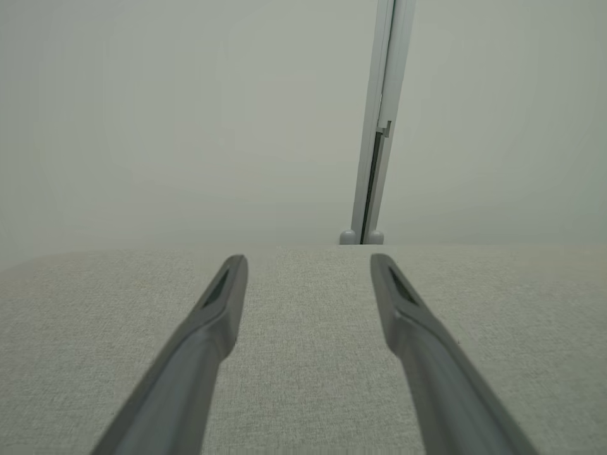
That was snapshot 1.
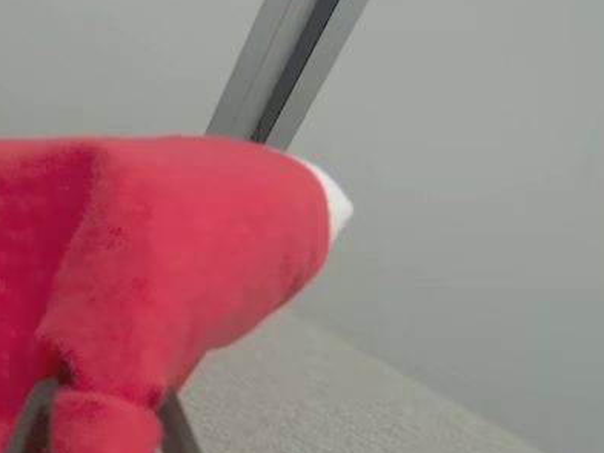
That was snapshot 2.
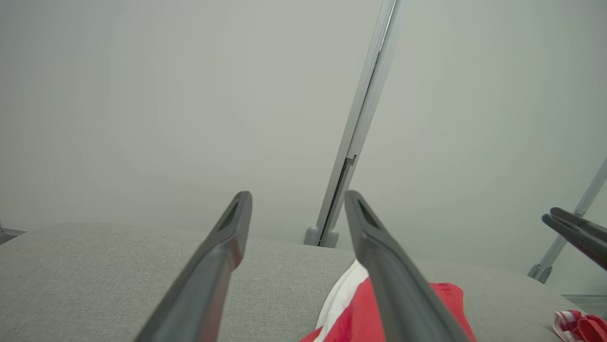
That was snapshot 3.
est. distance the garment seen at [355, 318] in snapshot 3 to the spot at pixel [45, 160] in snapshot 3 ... 0.845 m
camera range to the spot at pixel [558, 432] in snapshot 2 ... 0.677 m
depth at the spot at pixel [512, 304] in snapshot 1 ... 0.309 m
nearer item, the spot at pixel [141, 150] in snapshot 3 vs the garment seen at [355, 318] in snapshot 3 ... the garment seen at [355, 318] in snapshot 3
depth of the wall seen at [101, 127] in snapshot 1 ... 0.635 m
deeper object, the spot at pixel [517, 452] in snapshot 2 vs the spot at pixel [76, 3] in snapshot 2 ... the spot at pixel [76, 3] in snapshot 2
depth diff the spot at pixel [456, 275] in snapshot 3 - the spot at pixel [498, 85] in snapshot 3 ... -0.226 m
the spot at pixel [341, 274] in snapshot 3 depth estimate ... 0.377 m
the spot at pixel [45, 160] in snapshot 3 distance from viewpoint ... 0.587 m
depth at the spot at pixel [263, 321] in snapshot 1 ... 0.281 m
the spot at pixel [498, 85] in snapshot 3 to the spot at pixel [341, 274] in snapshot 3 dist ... 0.766 m
